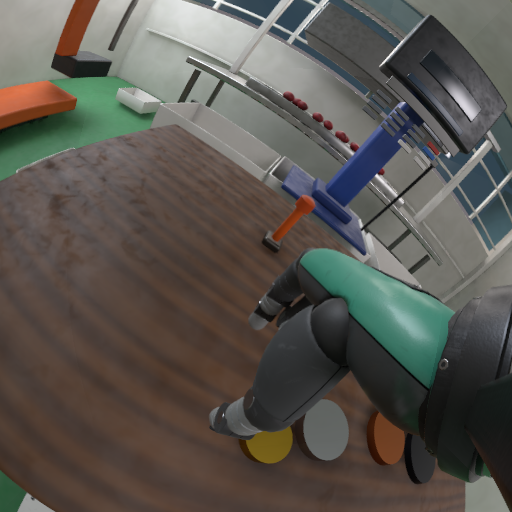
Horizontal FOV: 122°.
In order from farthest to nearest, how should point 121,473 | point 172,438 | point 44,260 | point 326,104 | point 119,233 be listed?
1. point 326,104
2. point 119,233
3. point 44,260
4. point 172,438
5. point 121,473

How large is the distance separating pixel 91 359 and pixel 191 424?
10.5 cm

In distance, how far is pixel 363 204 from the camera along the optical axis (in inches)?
124.09

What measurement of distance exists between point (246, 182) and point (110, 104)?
280.8 centimetres

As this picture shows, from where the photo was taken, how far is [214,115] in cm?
124.2

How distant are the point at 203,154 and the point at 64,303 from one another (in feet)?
1.487

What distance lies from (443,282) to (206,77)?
5.059 meters

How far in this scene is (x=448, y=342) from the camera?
0.162ft

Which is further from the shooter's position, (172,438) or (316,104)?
(316,104)

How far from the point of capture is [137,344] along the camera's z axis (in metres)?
0.196

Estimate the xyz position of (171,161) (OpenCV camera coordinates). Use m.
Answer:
(-0.165, -0.185, 0.428)

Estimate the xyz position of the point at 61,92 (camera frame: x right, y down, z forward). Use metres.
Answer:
(-1.718, -1.444, 1.280)

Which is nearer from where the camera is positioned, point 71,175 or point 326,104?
point 71,175

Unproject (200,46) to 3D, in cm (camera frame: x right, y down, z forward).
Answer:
(-77.2, -291.5, 240.4)

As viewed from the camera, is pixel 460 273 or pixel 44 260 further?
pixel 460 273

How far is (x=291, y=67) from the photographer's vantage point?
7.810 ft

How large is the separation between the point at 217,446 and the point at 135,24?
4621mm

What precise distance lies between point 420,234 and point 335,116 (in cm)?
183.3

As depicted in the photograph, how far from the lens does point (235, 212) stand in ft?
1.429

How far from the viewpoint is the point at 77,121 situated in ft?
5.174

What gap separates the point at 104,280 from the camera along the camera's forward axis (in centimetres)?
21.4

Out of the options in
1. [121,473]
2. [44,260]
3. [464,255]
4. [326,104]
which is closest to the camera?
[121,473]

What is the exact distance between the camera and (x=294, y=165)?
1.232 metres
